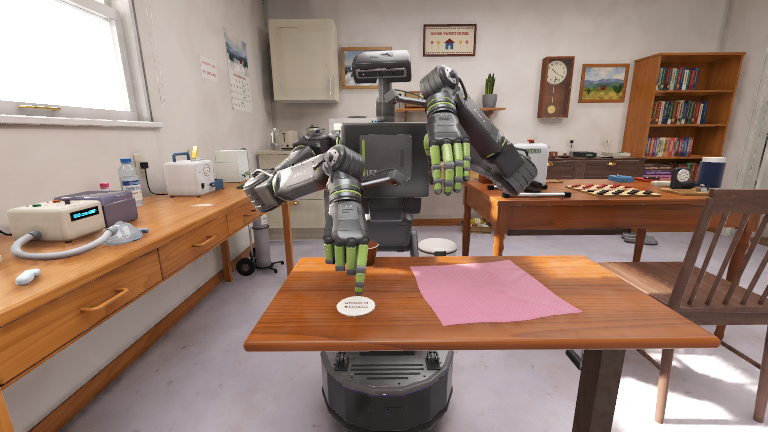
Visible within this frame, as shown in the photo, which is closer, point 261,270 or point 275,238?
point 261,270

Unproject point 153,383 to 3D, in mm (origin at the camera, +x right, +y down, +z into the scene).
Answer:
(-1008, 733, 1482)

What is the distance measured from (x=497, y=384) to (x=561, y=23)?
11.858ft

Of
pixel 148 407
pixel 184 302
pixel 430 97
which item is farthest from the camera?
pixel 184 302

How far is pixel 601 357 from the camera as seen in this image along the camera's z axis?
716 millimetres

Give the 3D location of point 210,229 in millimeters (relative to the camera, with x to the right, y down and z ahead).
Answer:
(-672, 52, 1313)

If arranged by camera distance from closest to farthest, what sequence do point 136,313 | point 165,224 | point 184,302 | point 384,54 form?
point 384,54
point 165,224
point 136,313
point 184,302

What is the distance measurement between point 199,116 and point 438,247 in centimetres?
177.4

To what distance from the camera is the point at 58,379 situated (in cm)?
125.7

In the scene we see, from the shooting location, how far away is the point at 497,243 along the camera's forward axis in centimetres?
162.8

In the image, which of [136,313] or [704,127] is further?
[704,127]

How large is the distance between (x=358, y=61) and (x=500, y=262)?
0.700 m

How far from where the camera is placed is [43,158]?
1.209 m

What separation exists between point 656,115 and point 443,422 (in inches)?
146.18

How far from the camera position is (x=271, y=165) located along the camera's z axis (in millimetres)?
3220

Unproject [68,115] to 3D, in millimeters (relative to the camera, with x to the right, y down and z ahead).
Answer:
(-1276, -406, 1370)

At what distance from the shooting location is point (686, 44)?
11.532 feet

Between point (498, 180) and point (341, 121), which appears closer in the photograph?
point (498, 180)

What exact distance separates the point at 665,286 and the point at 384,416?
3.939ft

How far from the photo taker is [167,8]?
75.25 inches

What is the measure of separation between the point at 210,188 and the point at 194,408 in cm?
98.9

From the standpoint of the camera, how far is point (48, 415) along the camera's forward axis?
1211mm

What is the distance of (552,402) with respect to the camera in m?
1.360
